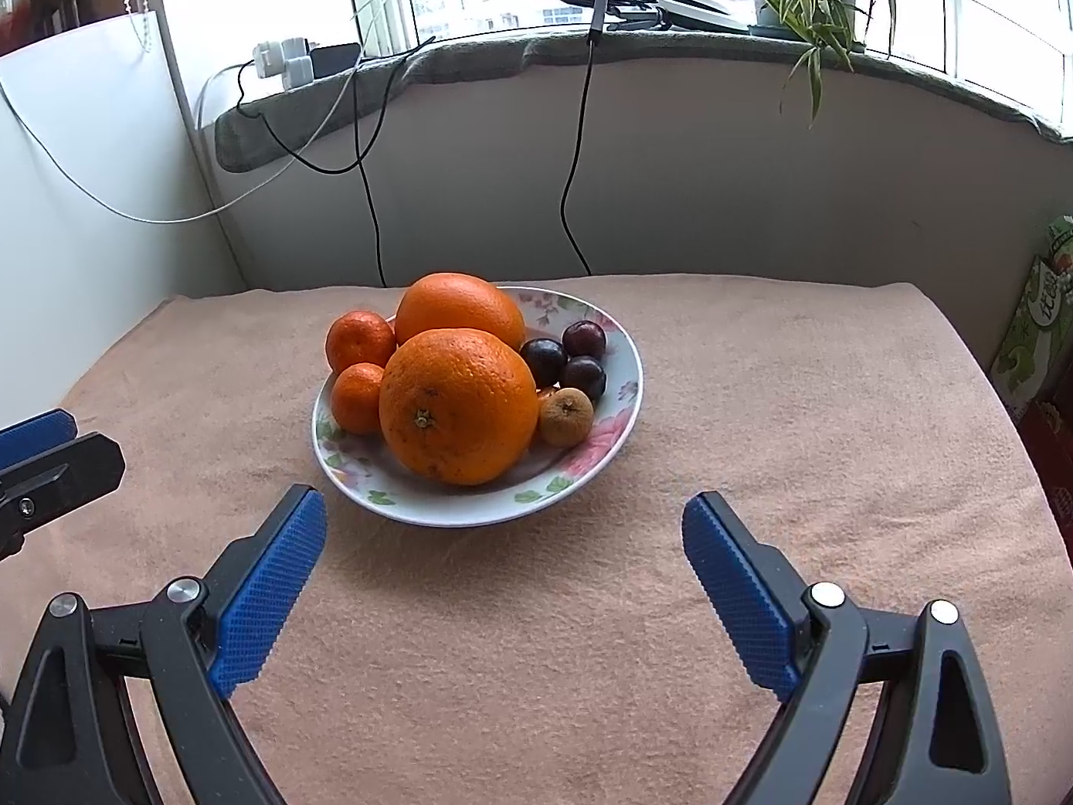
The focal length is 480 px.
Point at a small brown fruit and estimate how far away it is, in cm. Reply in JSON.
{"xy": [564, 417], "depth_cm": 21.1}
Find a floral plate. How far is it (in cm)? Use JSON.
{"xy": [606, 443], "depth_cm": 20.8}
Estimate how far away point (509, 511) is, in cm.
18.7
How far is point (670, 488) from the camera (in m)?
0.213
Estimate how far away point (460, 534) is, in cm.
21.1
